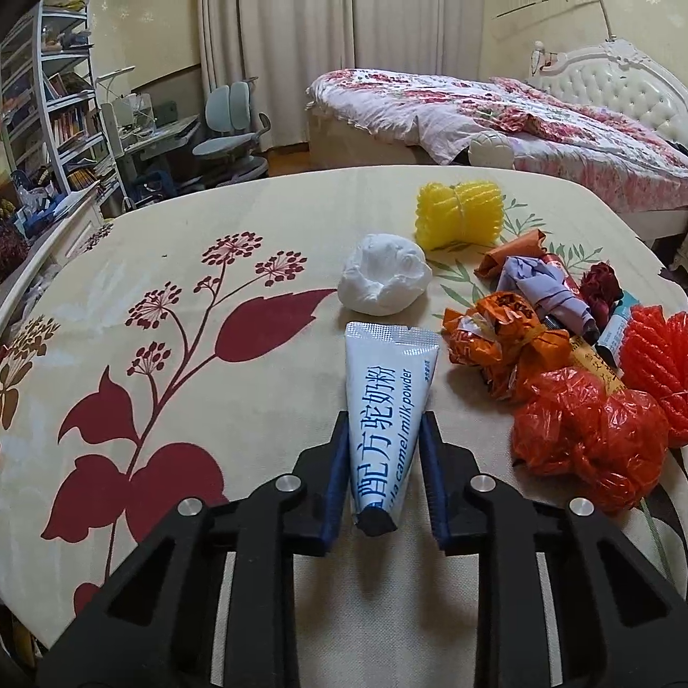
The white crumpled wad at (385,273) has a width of 4.7 cm.
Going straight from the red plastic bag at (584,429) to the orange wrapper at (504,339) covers 5.5 cm.
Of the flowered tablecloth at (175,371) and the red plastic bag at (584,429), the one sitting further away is the flowered tablecloth.
